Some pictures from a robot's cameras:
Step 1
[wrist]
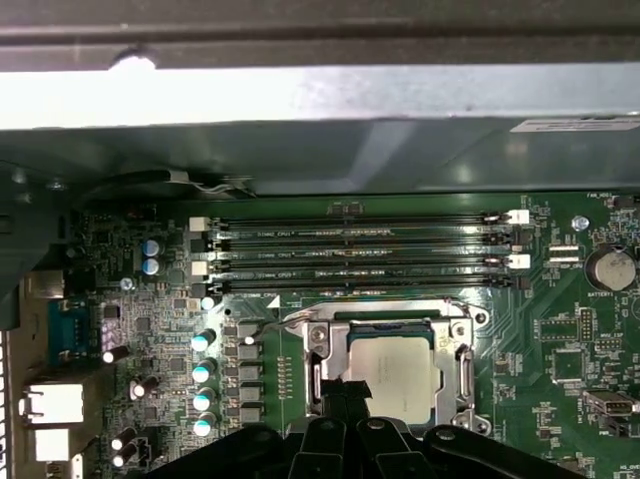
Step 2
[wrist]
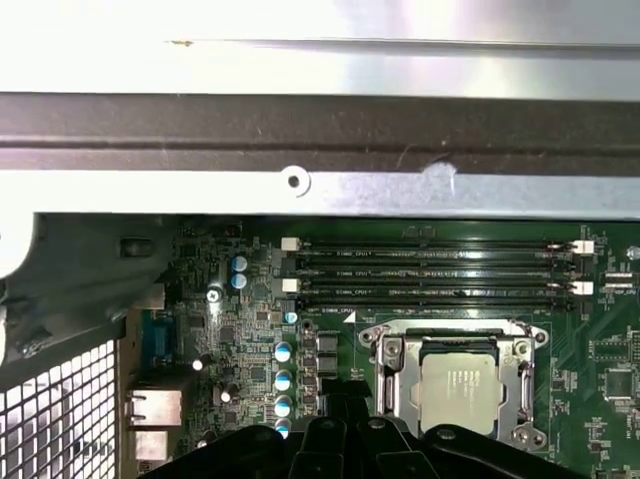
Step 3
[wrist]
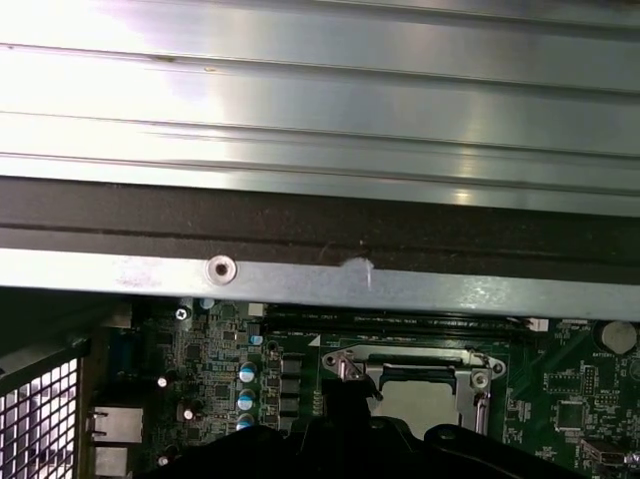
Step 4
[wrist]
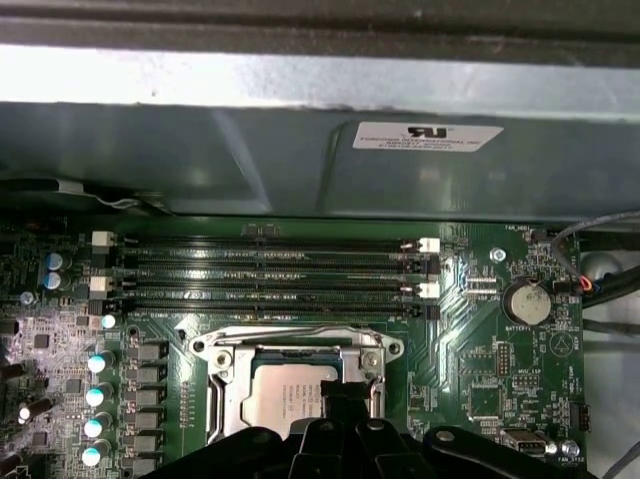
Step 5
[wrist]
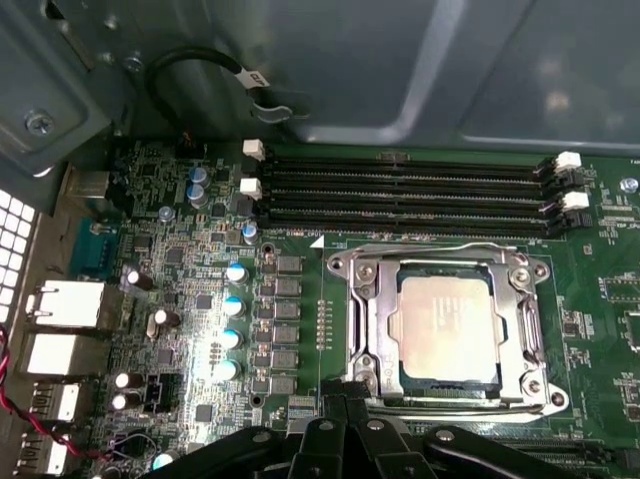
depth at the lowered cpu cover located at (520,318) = 16.9 cm
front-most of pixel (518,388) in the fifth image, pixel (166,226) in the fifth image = Pixel (518,388) in the fifth image
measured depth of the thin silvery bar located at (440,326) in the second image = 21.0 cm
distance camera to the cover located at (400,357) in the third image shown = 21.6 cm
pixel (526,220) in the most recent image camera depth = 18.9 cm
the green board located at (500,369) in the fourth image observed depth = 19.4 cm
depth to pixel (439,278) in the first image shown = 19.7 cm
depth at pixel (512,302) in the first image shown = 19.9 cm
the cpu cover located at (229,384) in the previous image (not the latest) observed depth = 18.2 cm
